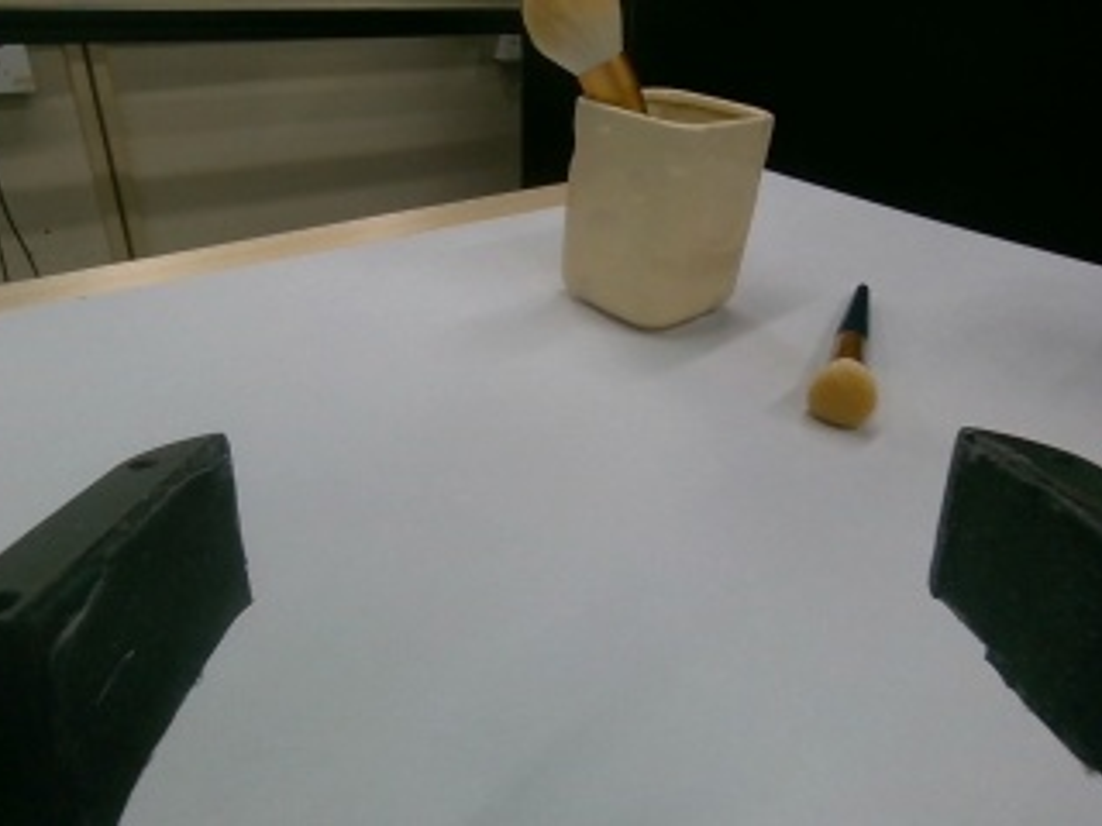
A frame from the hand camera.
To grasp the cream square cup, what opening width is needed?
approx. 9.6 cm
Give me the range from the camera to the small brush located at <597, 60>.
approx. 35.8 cm
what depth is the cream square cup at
approx. 35.2 cm
